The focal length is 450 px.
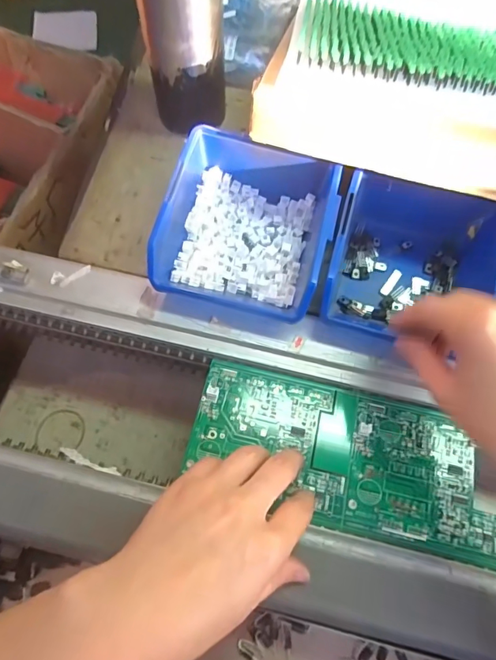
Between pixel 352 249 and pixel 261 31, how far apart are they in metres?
0.224

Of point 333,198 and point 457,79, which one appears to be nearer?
point 333,198

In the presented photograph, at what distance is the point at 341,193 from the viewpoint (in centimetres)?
32.6

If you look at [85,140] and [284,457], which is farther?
[85,140]

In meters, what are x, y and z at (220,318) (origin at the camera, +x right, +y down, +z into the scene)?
(-0.021, -0.008, 0.337)

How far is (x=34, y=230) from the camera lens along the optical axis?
47.5 centimetres

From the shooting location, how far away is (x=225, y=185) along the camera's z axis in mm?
374

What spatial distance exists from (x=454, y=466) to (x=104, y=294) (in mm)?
279

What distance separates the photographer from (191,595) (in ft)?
0.655

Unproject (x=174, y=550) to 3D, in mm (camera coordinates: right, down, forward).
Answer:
(-34, 103, 208)

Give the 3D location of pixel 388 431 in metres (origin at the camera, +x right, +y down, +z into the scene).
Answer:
(0.100, 0.072, 0.318)

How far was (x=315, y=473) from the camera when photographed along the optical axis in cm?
30.2

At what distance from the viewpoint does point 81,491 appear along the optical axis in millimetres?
282

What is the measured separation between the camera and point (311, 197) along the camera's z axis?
1.202 feet

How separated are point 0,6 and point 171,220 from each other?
166.7 centimetres

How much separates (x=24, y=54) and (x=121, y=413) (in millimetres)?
468

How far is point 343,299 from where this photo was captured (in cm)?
36.1

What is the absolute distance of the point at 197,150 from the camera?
34.5 cm

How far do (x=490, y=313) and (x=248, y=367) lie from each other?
0.552 feet

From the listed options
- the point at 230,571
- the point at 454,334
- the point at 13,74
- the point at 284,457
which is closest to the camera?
the point at 230,571

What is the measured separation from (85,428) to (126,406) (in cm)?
4.0

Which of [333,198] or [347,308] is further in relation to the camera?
[347,308]

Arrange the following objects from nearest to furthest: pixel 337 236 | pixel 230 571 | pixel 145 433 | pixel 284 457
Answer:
1. pixel 230 571
2. pixel 284 457
3. pixel 337 236
4. pixel 145 433
